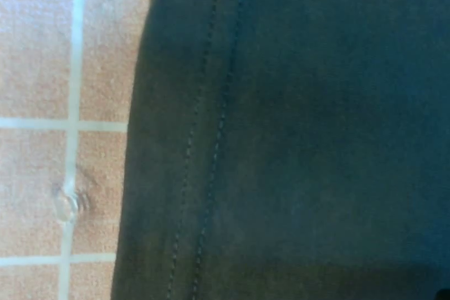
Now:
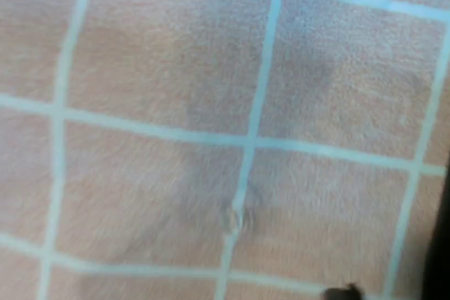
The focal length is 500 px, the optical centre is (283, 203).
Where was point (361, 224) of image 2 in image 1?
hidden
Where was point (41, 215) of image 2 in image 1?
out of view
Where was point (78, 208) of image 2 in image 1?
out of view
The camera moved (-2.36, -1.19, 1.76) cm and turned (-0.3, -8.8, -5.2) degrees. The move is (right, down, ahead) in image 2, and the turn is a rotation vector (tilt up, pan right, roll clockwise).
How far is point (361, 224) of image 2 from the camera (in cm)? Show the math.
Match in image 1: hidden, so can't triangulate
Estimated depth ≈ 13.8 cm
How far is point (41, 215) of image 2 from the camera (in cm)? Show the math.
Match in image 1: out of view, so can't triangulate
Estimated depth ≈ 14.0 cm
